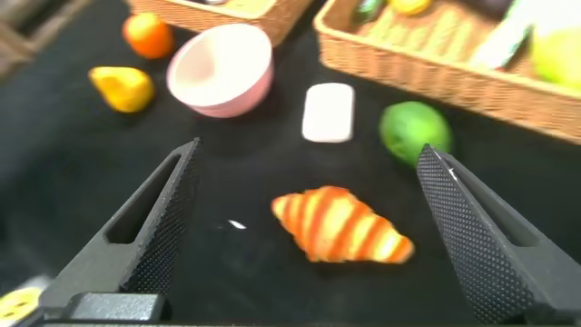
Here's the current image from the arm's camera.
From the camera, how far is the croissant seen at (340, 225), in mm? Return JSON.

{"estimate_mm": 295}

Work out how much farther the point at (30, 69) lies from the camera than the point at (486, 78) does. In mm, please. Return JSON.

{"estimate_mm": 326}

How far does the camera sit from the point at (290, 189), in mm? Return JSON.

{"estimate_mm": 377}

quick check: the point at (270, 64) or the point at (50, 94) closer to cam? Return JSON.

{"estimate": "point at (270, 64)"}

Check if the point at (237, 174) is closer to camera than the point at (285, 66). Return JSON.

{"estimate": true}

